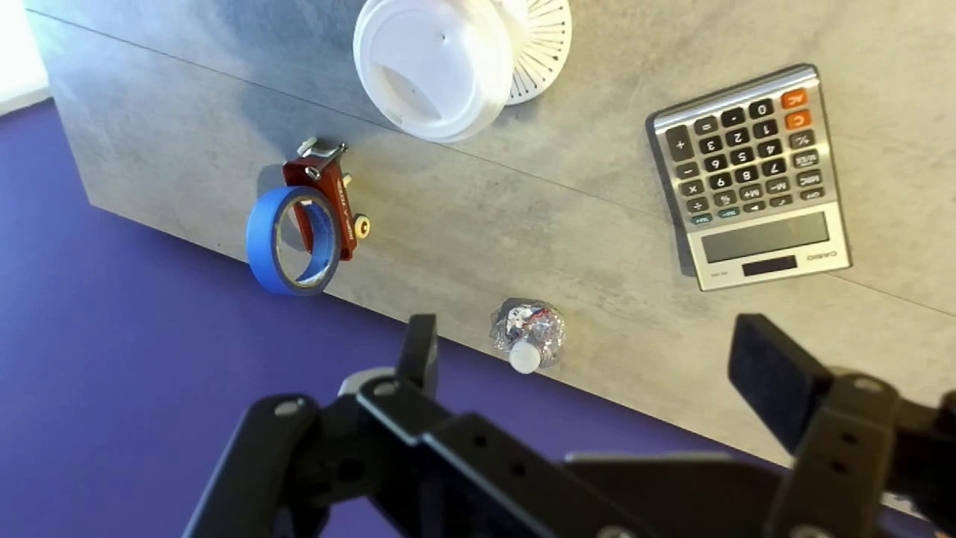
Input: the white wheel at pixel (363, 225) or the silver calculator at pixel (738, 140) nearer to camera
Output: silver calculator
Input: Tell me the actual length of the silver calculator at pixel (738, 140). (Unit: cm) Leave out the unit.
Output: 14.3
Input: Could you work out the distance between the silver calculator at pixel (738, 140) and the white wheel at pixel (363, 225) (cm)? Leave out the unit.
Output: 33.1
